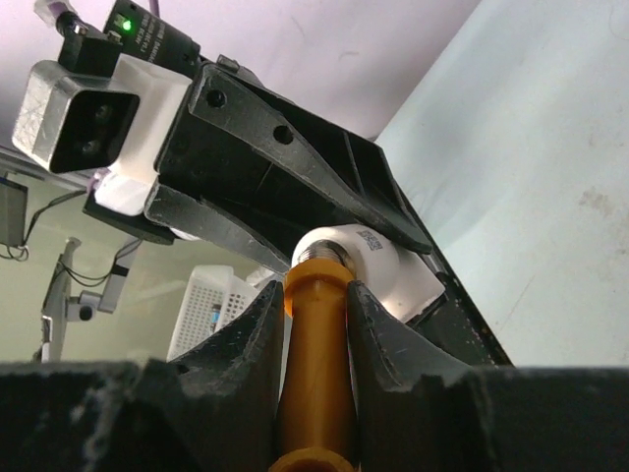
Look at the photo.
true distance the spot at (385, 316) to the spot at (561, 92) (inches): 19.4
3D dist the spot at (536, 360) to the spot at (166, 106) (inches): 15.6
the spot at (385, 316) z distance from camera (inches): 4.2
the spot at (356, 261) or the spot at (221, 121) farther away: spot at (221, 121)
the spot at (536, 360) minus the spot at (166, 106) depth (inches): 8.1
